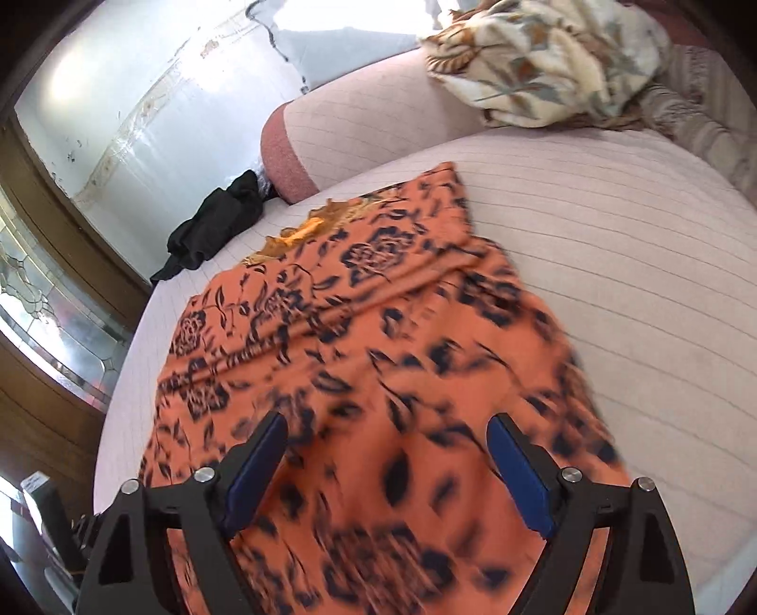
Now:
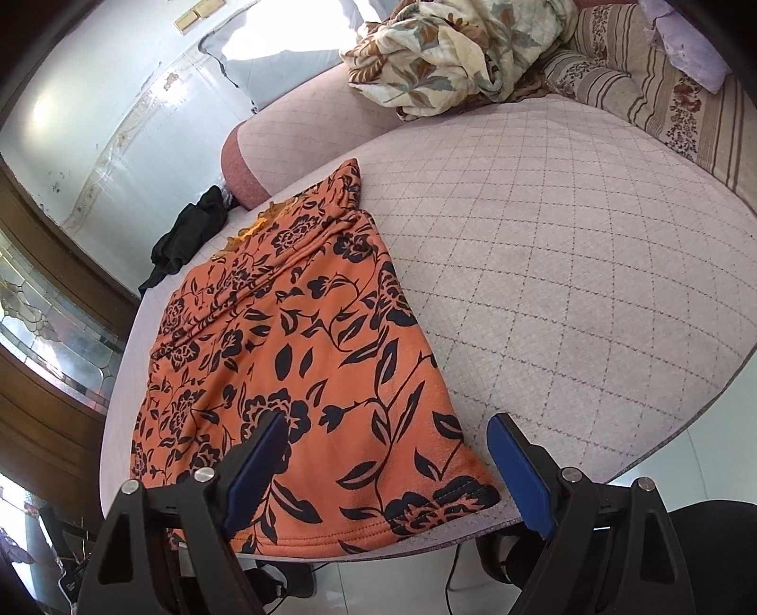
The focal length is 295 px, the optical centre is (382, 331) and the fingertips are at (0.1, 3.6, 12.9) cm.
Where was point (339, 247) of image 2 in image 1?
[462, 292]
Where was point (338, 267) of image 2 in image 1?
[476, 330]
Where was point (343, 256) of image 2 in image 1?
[477, 310]
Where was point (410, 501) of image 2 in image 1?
out of view
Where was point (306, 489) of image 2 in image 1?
out of view
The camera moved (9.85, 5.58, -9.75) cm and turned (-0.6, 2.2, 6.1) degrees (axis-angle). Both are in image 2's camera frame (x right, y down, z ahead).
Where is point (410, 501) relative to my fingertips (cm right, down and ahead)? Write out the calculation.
Same point in image 1: out of view, so can't triangulate
Depth by eye ~ 14.2 cm
Right of the camera ~ 1.6 cm
Down from the camera ~ 9.3 cm
Offset = (right, down, depth) - fingertips = (1.6, 9.3, 14.2) - (0.1, 3.6, 12.9) = (1.5, 5.7, 1.3) cm
Between the fingers? no
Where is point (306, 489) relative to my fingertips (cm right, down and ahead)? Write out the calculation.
Same point in image 1: out of view, so can't triangulate
Depth by eye ~ 17.0 cm
Right of the camera ~ -5.0 cm
Down from the camera ~ 10.4 cm
Offset = (right, down, depth) - fingertips = (-5.0, 10.4, 17.0) - (0.1, 3.6, 12.9) = (-5.1, 6.8, 4.1) cm
Between the fingers? no
